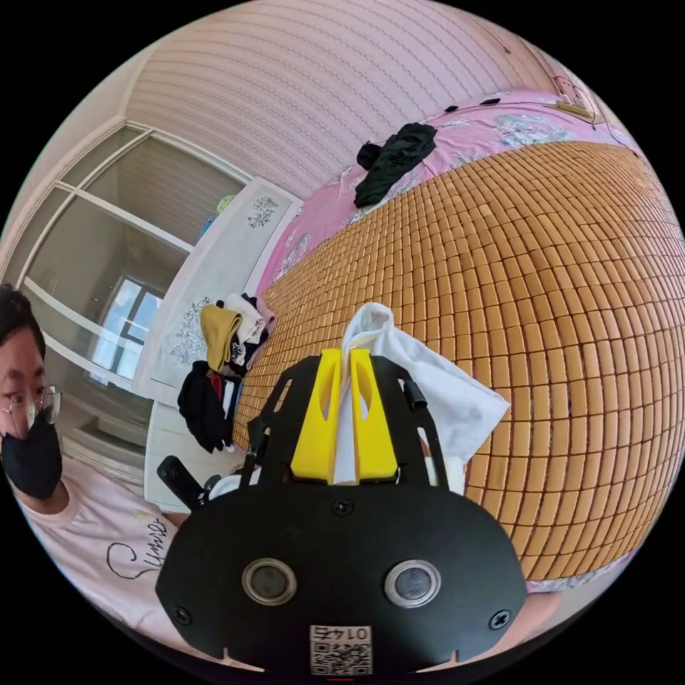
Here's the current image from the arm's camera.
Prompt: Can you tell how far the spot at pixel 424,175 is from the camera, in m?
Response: 0.421 m

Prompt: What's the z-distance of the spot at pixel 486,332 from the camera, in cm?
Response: 21.4 cm

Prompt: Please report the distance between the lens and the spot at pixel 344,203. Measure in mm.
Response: 754 mm

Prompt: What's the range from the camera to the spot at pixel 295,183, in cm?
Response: 126.7 cm

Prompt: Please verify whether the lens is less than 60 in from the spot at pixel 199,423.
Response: Yes

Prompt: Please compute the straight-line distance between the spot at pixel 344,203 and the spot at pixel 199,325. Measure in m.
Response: 0.946 m

